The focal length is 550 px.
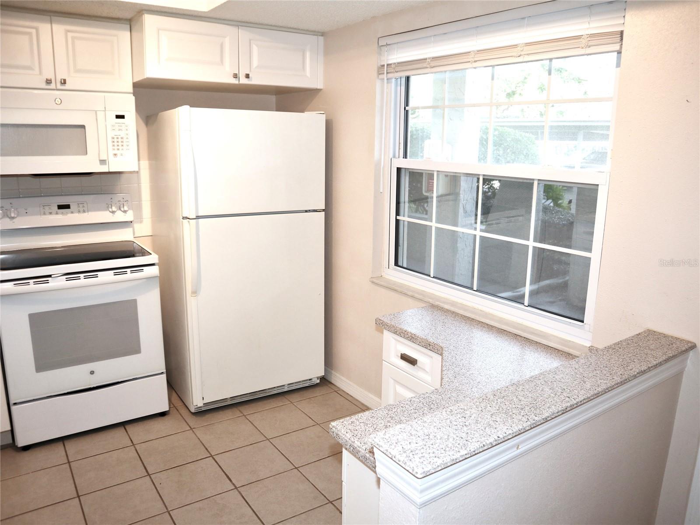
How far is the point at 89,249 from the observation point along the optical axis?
9.86ft

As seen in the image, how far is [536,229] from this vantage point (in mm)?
2232

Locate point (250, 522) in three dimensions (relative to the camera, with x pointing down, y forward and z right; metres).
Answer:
(1.06, 2.24, -0.41)

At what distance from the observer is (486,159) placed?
240cm

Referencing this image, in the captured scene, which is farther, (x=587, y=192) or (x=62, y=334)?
(x=62, y=334)

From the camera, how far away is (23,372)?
262 centimetres

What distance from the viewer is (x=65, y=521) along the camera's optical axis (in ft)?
7.27

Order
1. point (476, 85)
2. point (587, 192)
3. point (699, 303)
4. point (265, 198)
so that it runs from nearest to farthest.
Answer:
point (699, 303)
point (587, 192)
point (476, 85)
point (265, 198)

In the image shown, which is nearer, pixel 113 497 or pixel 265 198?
pixel 113 497

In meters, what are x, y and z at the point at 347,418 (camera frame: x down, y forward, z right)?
(0.43, 1.52, -0.01)

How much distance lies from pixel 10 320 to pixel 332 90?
2032 mm

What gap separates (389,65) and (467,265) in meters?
1.07

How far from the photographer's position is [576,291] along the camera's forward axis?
6.97 feet

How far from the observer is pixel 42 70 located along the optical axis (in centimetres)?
267

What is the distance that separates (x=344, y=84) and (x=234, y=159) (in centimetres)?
76

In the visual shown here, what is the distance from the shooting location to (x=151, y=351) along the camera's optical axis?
2918mm

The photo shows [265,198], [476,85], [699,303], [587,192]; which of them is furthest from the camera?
[265,198]

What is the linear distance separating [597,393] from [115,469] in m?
2.17

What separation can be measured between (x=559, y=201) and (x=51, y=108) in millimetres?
2413

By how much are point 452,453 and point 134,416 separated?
7.58 ft

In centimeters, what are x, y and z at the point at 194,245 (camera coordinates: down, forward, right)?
(-9, 278, -79)

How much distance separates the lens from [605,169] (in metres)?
1.96

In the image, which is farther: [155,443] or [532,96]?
[155,443]
